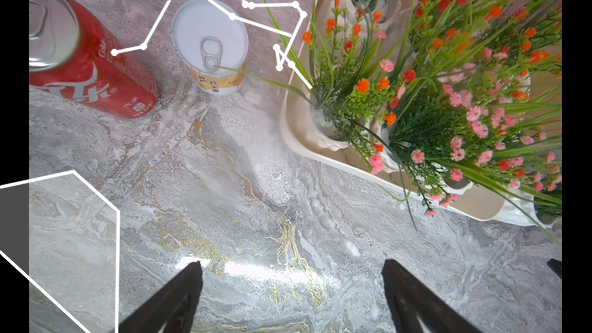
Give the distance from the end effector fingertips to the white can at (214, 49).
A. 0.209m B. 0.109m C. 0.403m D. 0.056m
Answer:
A. 0.209m
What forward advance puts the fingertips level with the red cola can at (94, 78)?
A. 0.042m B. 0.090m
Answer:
B. 0.090m
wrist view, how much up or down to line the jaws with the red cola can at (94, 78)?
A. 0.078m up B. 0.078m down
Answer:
A. 0.078m up
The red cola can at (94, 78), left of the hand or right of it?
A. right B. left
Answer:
B. left
